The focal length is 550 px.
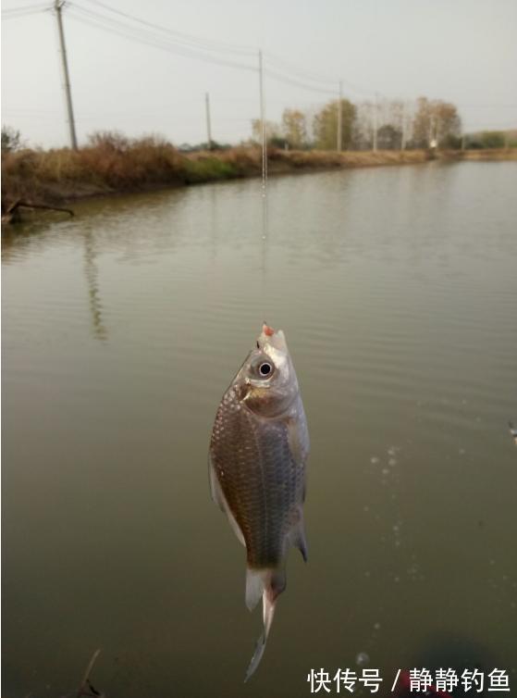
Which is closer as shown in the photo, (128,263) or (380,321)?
(380,321)

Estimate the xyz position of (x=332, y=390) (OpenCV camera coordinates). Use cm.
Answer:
(72, 40, 539)

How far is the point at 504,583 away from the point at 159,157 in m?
35.6

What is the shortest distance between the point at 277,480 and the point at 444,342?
206 inches

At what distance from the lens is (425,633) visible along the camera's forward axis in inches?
112

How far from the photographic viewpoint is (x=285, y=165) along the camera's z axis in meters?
47.6

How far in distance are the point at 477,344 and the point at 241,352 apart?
2728 mm

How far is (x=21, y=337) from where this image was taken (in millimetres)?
7633

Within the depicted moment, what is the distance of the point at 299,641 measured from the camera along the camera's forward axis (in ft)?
9.40

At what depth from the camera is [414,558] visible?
3.29 metres

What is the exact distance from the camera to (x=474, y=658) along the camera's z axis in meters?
2.72

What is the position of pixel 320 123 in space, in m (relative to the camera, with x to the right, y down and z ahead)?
(8.01, -29.12, 71.19)

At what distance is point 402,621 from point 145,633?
137cm

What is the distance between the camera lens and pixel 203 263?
38.5ft

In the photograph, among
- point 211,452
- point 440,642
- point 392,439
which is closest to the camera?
point 211,452

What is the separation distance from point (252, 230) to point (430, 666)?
14.1m

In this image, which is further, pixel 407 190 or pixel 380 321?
pixel 407 190

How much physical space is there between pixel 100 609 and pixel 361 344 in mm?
4287

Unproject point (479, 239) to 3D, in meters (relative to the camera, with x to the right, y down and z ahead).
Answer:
(5.05, -2.50, 12.58)

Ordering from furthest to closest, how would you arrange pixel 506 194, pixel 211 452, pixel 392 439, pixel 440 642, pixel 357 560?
pixel 506 194, pixel 392 439, pixel 357 560, pixel 440 642, pixel 211 452

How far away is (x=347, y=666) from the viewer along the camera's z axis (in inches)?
109

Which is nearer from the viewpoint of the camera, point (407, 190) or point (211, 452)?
point (211, 452)

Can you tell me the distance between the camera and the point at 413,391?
530 centimetres
